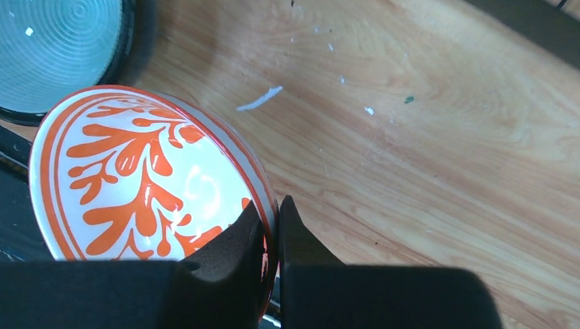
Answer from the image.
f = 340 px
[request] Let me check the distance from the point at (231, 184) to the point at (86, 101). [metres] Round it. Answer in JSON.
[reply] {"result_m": 0.07}
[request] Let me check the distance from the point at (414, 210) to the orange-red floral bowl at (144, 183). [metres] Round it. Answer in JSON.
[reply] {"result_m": 0.17}
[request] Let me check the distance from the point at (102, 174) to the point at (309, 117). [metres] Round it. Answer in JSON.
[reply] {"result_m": 0.13}
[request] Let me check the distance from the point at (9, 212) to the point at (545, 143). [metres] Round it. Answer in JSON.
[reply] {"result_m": 0.39}
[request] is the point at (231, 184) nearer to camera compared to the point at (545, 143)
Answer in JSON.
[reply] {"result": true}
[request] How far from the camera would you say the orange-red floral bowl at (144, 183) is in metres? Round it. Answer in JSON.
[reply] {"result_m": 0.17}
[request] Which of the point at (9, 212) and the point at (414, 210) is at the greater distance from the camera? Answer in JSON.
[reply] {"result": "point at (9, 212)"}
